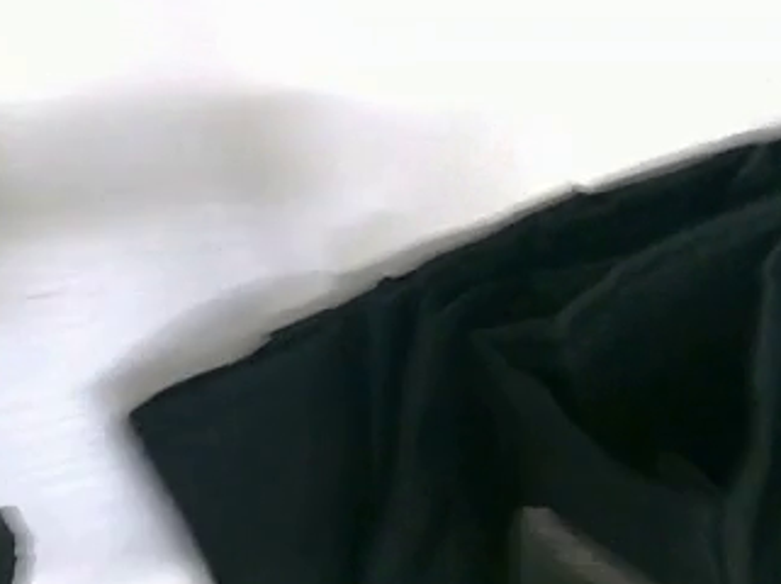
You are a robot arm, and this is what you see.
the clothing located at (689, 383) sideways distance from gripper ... 0.105m to the right
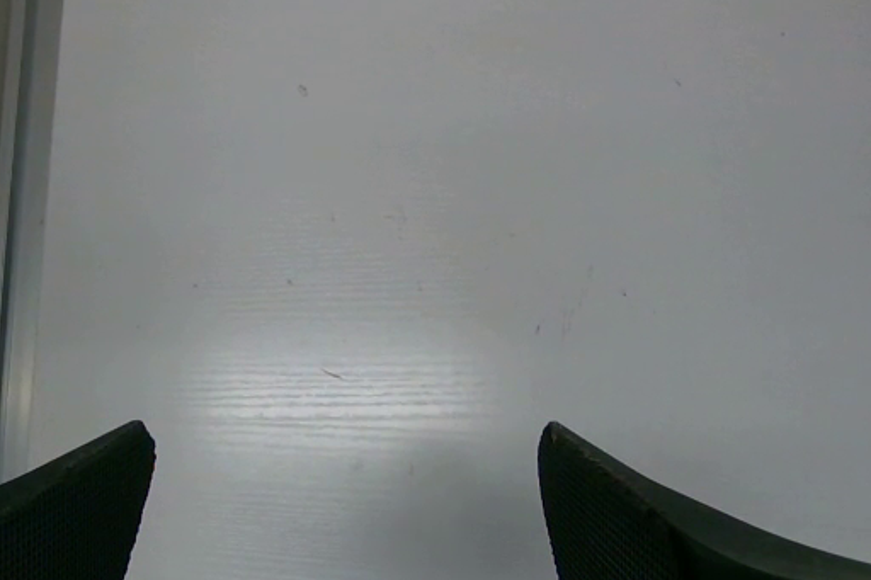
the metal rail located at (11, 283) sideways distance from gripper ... 0.209m to the left
